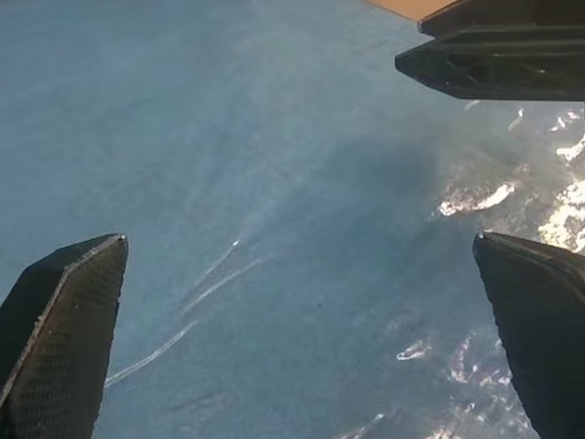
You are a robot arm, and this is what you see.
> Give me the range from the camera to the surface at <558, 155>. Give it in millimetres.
The surface at <558, 155> sits about 285 millimetres away.
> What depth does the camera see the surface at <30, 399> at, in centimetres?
Approximately 6.2 centimetres.
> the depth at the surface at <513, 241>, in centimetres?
Around 9.6 centimetres.
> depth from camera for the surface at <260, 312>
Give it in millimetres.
About 177 millimetres.
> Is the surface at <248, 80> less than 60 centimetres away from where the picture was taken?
Yep
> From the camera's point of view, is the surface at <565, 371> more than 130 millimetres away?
Nope
